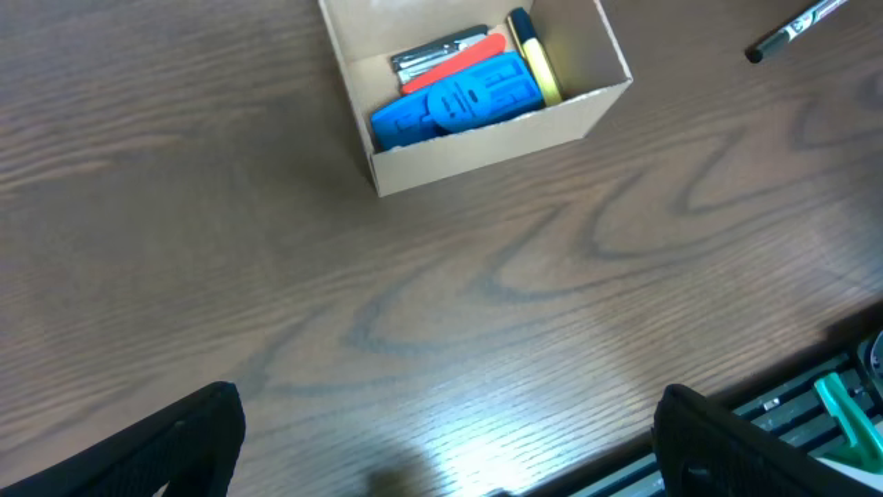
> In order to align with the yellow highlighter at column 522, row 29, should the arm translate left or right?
I'd say right.
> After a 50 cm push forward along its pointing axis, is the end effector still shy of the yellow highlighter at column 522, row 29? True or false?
False.
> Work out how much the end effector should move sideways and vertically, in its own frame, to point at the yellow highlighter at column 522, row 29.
Go 6.9 cm to the right and 7.3 cm up.
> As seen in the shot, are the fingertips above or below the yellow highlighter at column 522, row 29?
The fingertips appear below the yellow highlighter at column 522, row 29 in the shot.
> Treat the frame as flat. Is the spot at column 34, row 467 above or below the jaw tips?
The spot at column 34, row 467 appears below the jaw tips in the frame.
